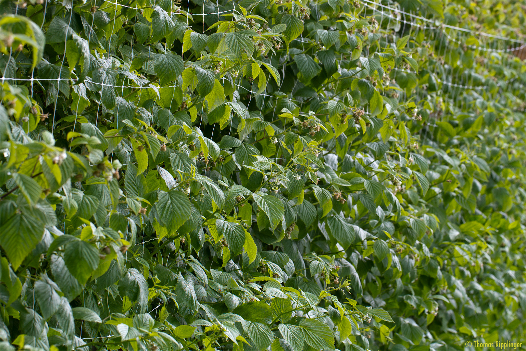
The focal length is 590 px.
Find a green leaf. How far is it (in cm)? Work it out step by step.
Location: (81, 259)
Edges: (76, 240), (85, 283)
Size in the image = √((85 - 76)² + (283 - 240)²) = 44 px
Actual size ≈ 7.5 cm
Depth = focal length · actual size / size in the image = 590 · 7.5 / 44 = 100.6 cm
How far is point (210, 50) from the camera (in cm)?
131.1
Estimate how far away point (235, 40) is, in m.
1.283
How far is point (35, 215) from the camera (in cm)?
96.4
